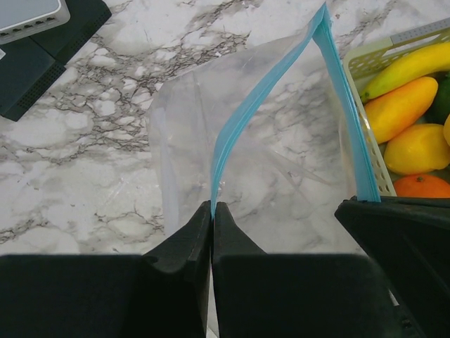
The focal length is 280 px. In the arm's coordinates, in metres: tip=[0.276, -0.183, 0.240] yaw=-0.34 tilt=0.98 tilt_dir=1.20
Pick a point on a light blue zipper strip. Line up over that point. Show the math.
Light blue zipper strip: at (364, 186)
Where the gripper would land: (214, 204)
Error right in the picture ≈ 0.079 m
Error up in the picture ≈ 0.010 m
Picture right, in the arm's axes = (cos(yaw), sin(yaw)) = (cos(-0.34), sin(-0.34)) = (0.943, -0.333)
Picture up, in the arm's axes = (-sin(yaw), cos(yaw)) = (0.333, 0.943)
Move = error right × picture right + error up × picture up = 0.079 × (0.943, -0.333) + 0.010 × (0.333, 0.943) = (0.078, -0.017) m
Target = tip + move = (0.276, -0.183) + (0.078, -0.017) = (0.354, -0.200) m
Distance to move = √(0.078² + (-0.017)²) = 0.080 m
Lined up already (within 0.02 m)? 0.080 ≥ 0.02, so no
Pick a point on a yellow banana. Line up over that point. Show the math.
Yellow banana: at (430, 59)
Where the gripper would land: (214, 204)
Error right in the picture ≈ 0.258 m
Error up in the picture ≈ 0.171 m
Picture right, in the arm's axes = (cos(yaw), sin(yaw)) = (cos(-0.34), sin(-0.34)) = (0.943, -0.333)
Picture up, in the arm's axes = (-sin(yaw), cos(yaw)) = (0.333, 0.943)
Move = error right × picture right + error up × picture up = 0.258 × (0.943, -0.333) + 0.171 × (0.333, 0.943) = (0.300, 0.075) m
Target = tip + move = (0.276, -0.183) + (0.300, 0.075) = (0.576, -0.108) m
Distance to move = √(0.300² + 0.075²) = 0.309 m
Lined up already (within 0.02 m)? 0.309 ≥ 0.02, so no
